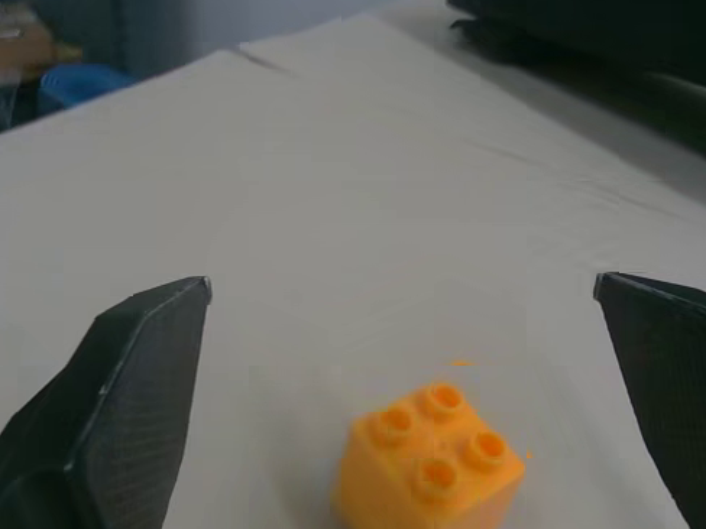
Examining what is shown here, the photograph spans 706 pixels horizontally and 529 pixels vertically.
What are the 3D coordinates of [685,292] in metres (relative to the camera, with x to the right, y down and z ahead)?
(0.048, 0.004, 0.083)

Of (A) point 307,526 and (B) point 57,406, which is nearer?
(B) point 57,406

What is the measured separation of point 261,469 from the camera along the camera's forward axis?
148mm

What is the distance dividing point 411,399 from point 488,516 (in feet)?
0.101

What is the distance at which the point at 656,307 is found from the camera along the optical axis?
0.086 metres

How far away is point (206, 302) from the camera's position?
101 mm

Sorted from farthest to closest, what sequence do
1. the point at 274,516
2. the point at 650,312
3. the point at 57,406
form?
the point at 274,516 → the point at 650,312 → the point at 57,406

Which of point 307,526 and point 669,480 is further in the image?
point 307,526

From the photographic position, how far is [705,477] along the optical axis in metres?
0.074

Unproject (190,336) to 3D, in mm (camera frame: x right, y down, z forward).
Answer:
(-26, 12, 92)

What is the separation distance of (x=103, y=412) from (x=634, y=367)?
7.9 cm

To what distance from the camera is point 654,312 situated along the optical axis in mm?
86

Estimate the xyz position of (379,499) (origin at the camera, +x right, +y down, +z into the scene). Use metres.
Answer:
(0.006, 0.052, 0.127)

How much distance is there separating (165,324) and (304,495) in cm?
8.3

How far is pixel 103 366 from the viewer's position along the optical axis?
66 millimetres

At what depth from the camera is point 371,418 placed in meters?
0.130

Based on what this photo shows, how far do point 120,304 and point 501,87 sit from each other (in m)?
0.385

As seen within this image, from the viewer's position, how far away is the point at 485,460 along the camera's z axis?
123 mm

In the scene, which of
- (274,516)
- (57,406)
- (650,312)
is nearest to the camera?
(57,406)

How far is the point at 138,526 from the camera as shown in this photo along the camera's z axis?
67 millimetres

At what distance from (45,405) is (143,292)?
0.087 feet
